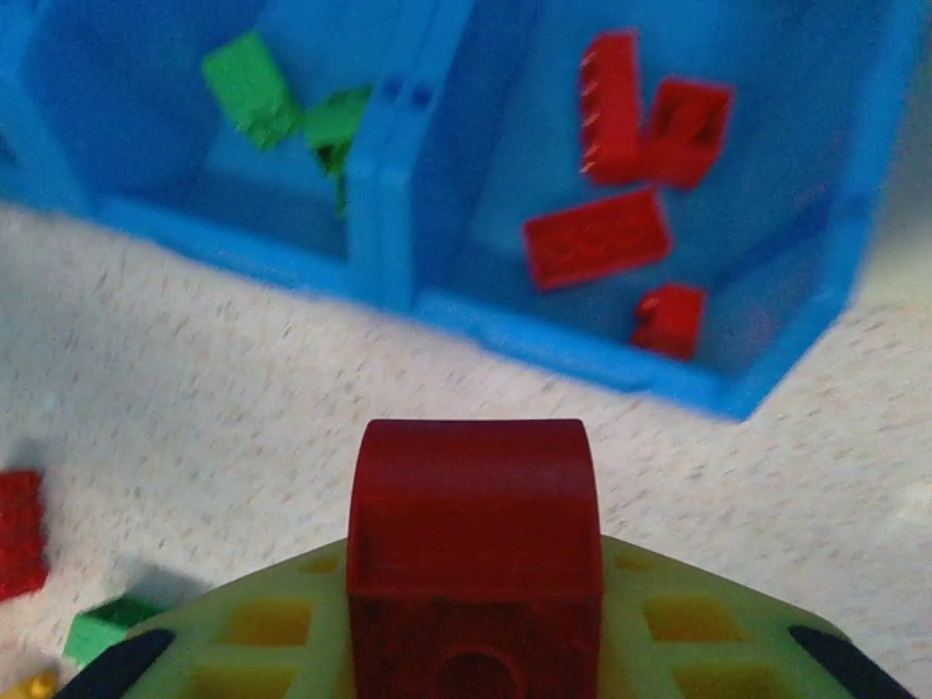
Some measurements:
Question: Versus the green brick at (x=98, y=626), is the long red studded plastic brick at (x=609, y=83) further right or further left in the image?
Answer: right

Question: Which way, left or right, should the green brick at (x=98, y=626) be dragged across the image to reach the small red plastic studded brick at (x=593, y=241)?
Answer: right

Question: Is the small red plastic studded brick at (x=593, y=241) too wide for a 50 millimeters grip? Write 1 for yes and 0 for no.
Answer: 0

Question: Does the long red studded plastic brick at (x=609, y=83) have a width below 10 millimeters? Write 1 for yes and 0 for no.
Answer: 0

Question: The direction from the small red plastic studded brick at (x=593, y=241) to the long red studded plastic brick at (x=609, y=83) in the image: down or up?
Answer: up

Question: Is the small red plastic studded brick at (x=593, y=241) located up or down from the green brick at (x=98, y=626), as seen in the picture?
Answer: up

